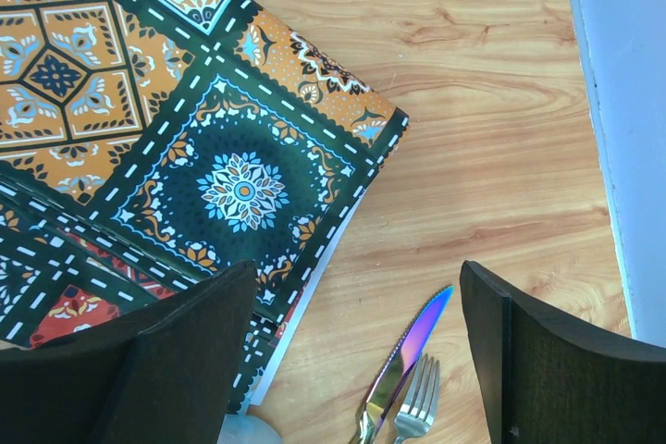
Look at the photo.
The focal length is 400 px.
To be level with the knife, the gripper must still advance 1.3 cm.
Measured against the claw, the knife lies right.
